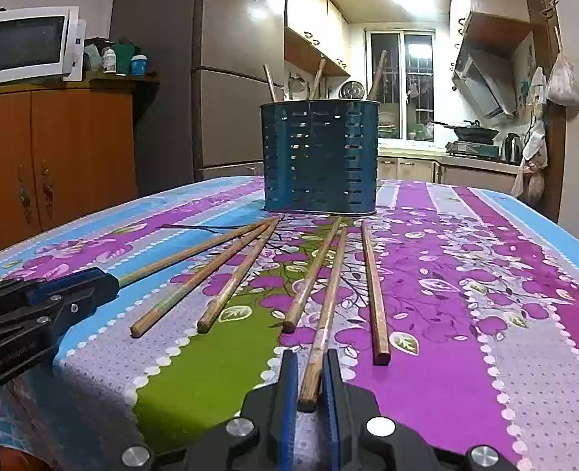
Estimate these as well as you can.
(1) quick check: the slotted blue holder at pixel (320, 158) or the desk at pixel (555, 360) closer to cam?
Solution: Comparing how far the slotted blue holder at pixel (320, 158) and the desk at pixel (555, 360) are from the camera, the nearer is the desk.
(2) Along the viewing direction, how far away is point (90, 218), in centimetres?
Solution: In camera coordinates, point (90, 218) has a depth of 51.2 cm.
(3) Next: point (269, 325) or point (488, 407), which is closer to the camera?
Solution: The nearer to the camera, of point (269, 325) and point (488, 407), is point (488, 407).
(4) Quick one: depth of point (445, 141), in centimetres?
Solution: Measured from the camera, point (445, 141) is 322.2 cm away.
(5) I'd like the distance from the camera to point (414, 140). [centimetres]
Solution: The estimated depth of point (414, 140) from the camera is 350.4 cm.
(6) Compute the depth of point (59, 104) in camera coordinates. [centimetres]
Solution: The distance from the camera to point (59, 104) is 78.7 cm.
